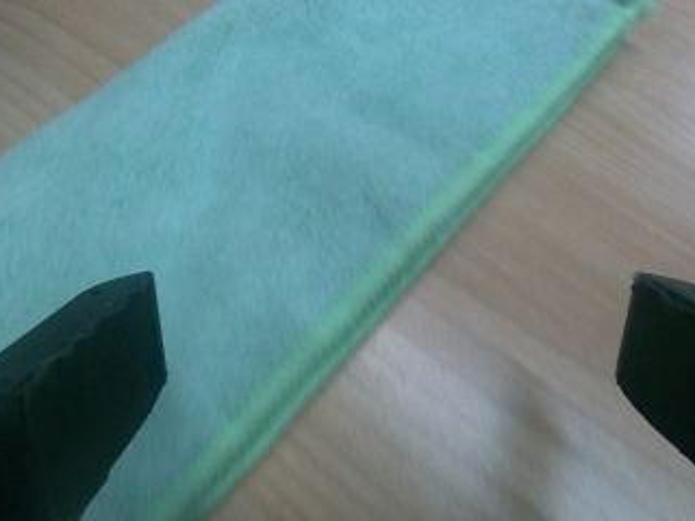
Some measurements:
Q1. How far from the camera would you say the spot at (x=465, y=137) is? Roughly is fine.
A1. ~6 in

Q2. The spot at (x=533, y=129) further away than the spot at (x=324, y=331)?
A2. Yes

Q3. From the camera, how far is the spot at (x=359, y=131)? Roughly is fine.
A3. ~6 in

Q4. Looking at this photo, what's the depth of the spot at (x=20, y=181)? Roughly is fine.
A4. ~6 in

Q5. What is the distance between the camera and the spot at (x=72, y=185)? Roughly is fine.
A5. ~6 in

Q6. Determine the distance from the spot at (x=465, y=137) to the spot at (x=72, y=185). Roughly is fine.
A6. ~5 in

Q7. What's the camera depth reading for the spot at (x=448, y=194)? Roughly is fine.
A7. ~6 in

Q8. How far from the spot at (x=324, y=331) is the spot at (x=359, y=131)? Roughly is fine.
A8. ~3 in

